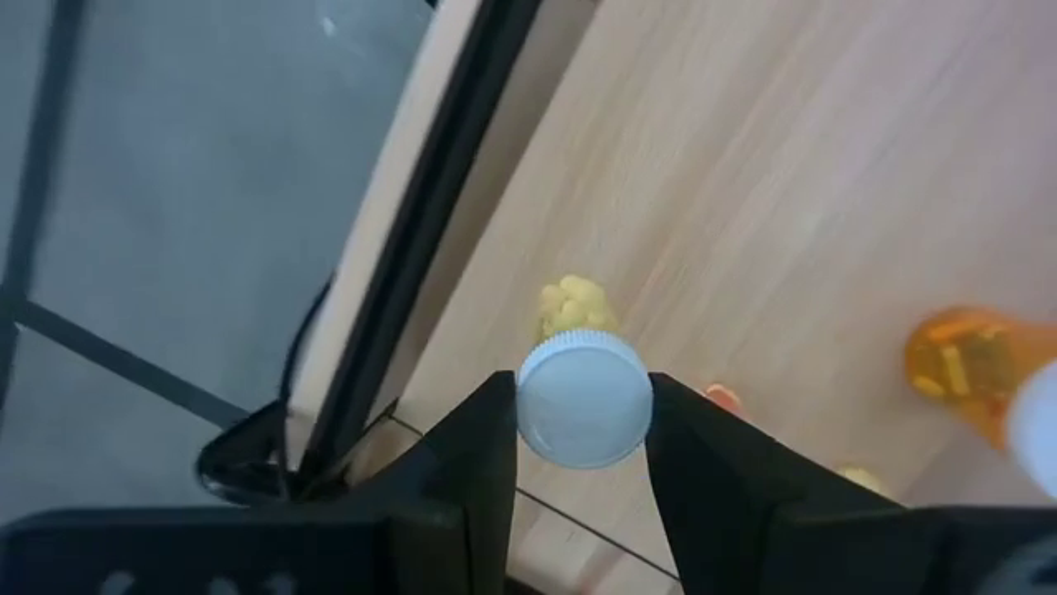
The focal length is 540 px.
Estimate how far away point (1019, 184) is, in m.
0.180
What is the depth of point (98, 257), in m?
1.252
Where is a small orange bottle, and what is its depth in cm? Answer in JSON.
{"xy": [981, 354], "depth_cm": 18.6}
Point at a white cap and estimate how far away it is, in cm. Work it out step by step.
Pixel: (585, 389)
Edges: (584, 329), (584, 468)
Size in the image = 468 - 329 = 139 px
Actual size: about 2.6 cm
Depth = focal length * actual size / size in the image = 540 * 2.6 / 139 = 10.1 cm
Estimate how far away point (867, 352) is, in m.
0.198
